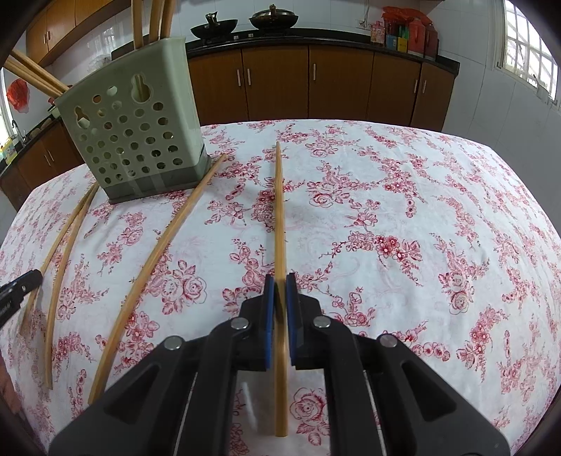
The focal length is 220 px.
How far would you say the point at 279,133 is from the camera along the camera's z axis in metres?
0.269

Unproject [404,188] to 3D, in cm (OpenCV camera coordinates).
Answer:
(13.0, -4.2, 19.5)

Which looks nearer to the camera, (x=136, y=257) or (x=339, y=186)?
(x=136, y=257)

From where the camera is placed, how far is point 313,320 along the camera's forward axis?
0.080 metres

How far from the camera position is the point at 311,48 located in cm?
90.8

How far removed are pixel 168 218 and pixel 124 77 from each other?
132mm

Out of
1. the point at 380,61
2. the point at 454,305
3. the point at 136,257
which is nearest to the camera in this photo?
the point at 454,305

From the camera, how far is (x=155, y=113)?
0.136m

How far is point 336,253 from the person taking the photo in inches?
5.80

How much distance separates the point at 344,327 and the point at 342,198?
0.131 meters

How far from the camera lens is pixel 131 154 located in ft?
0.523

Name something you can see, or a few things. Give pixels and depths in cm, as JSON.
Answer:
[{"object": "holder", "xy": [137, 129], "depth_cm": 14.2}, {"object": "table", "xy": [420, 210], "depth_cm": 17.3}]

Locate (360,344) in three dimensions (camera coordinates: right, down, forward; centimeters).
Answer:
(3.1, 4.4, 7.0)

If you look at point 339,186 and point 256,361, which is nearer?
point 256,361

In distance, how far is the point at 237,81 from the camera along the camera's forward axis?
1.042 metres

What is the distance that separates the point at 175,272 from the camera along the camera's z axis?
14.0 centimetres

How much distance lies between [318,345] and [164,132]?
188mm

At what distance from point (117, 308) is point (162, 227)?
80mm
